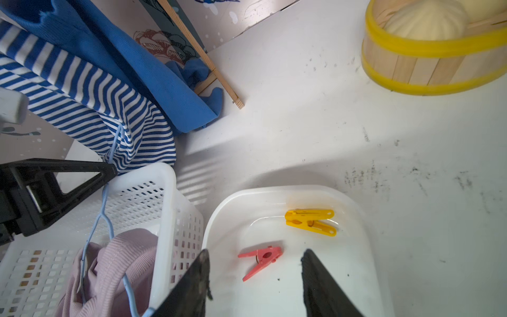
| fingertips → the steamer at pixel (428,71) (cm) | 25.8 |
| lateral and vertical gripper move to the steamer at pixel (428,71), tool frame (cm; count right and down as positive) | 19.1, -7.9 |
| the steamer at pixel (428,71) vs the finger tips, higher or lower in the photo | higher |
